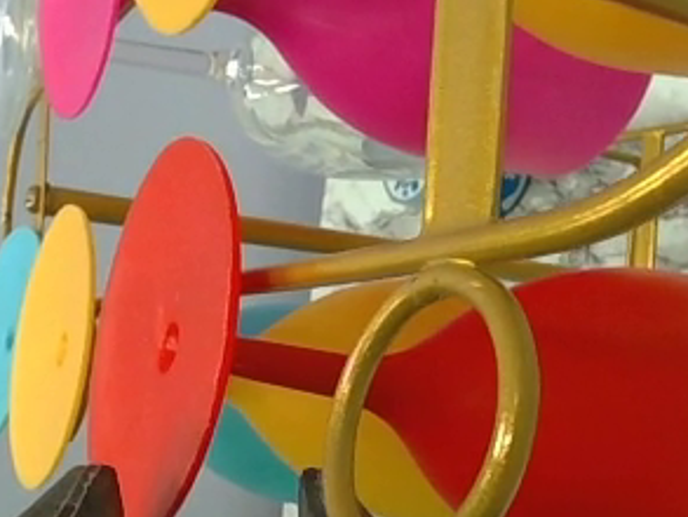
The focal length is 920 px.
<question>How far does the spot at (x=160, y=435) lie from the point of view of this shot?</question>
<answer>160 mm</answer>
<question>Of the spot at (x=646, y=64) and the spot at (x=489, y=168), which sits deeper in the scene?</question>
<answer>The spot at (x=646, y=64)</answer>
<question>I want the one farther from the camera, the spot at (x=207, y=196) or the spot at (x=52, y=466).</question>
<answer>The spot at (x=52, y=466)</answer>
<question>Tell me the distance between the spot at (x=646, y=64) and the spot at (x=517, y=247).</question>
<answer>163 mm</answer>
